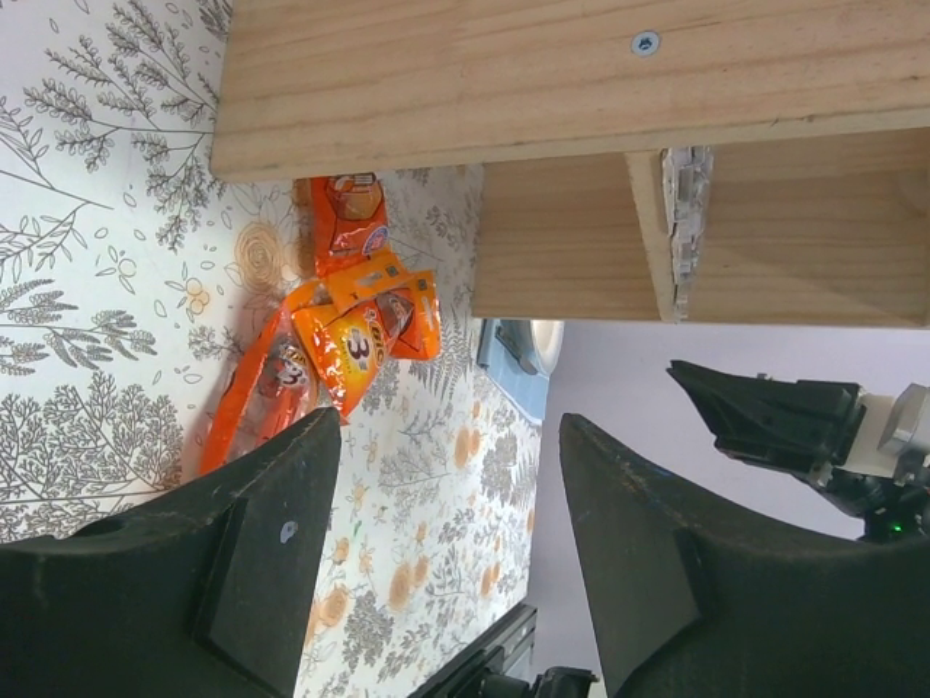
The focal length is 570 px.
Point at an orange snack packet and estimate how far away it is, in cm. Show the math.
Location: (346, 204)
Edges: (312, 228), (384, 205)
Size in the image = √((384 - 312)² + (228 - 205)²) = 76 px
Actual size ≈ 5.0 cm
Depth = focal length × actual size / size in the image = 570 × 5.0 / 76 = 37.5 cm
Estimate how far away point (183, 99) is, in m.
0.269
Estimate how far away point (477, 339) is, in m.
0.657
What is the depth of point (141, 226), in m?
0.252
